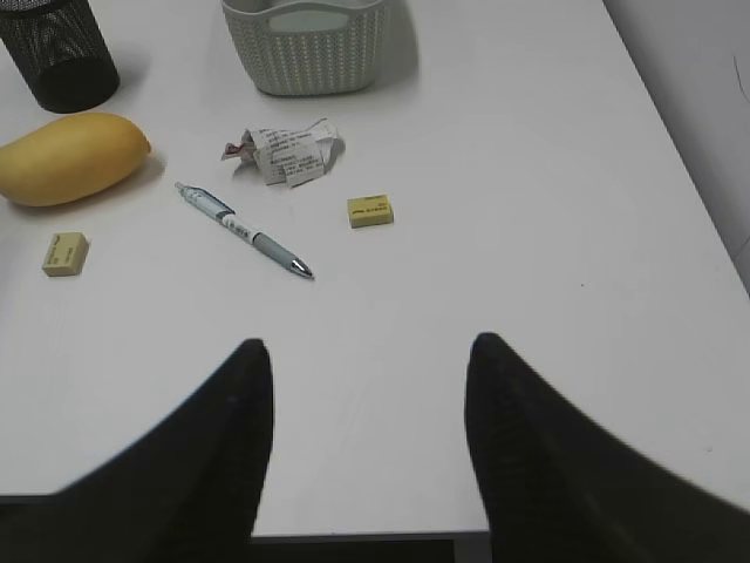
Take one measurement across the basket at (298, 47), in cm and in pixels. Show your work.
Real size ≈ 12.7 cm
Edge pixels: (236, 48), (382, 48)
Size in the image = 382 − 236 = 146 px
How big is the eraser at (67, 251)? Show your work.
Real size ≈ 3.4 cm
Edge pixels: (59, 275), (74, 232)
Size in the image = √((74 − 59)² + (275 − 232)²) = 46 px
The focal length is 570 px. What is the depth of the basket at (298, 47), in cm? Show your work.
Distance from the camera = focal length × real size / size in the image = 570 × 12.7 / 146 = 49.6 cm
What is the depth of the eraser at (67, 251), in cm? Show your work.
Distance from the camera = focal length × real size / size in the image = 570 × 3.4 / 46 = 42.1 cm
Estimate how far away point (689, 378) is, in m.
0.362
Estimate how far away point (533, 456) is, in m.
0.081
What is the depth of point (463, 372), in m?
0.366
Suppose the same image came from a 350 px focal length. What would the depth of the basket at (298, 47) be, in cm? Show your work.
Distance from the camera = focal length × real size / size in the image = 350 × 12.7 / 146 = 30.4 cm
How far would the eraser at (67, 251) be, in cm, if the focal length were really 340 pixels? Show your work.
Distance from the camera = focal length × real size / size in the image = 340 × 3.4 / 46 = 25.1 cm
